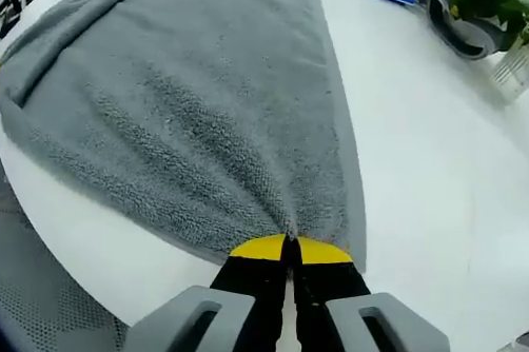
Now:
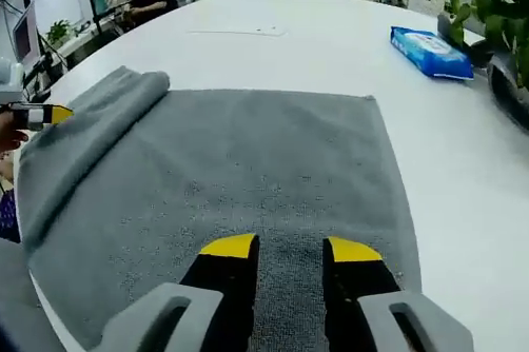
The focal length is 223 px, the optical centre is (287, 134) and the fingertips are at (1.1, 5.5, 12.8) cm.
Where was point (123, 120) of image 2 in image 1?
[110, 0]
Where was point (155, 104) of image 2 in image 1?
out of view
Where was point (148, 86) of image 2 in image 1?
out of view
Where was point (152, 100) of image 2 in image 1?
out of view
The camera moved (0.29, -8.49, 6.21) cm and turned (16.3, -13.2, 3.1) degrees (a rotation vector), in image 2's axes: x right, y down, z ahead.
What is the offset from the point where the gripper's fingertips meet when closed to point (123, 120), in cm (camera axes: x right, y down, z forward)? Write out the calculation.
Match in image 1: (110, 0)
Lens distortion: too large to triangulate
Estimated depth ≈ 21.4 cm
Right of the camera ≈ -19.6 cm
Down from the camera ≈ -1.6 cm
Offset = (right, down, depth) − fingertips = (-19.6, -1.6, 21.4) − (1.1, 5.5, 12.8) = (-20.7, -7.1, 8.6) cm
Between the fingers? no
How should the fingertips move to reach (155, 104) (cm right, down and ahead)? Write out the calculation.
Match in image 1: out of view, so can't triangulate
Estimated depth ≈ 25.7 cm
Right of the camera ≈ -17.6 cm
Down from the camera ≈ -3.9 cm
Offset = (right, down, depth) − fingertips = (-17.6, -3.9, 25.7) − (1.1, 5.5, 12.8) = (-18.7, -9.4, 12.9) cm
Between the fingers? no
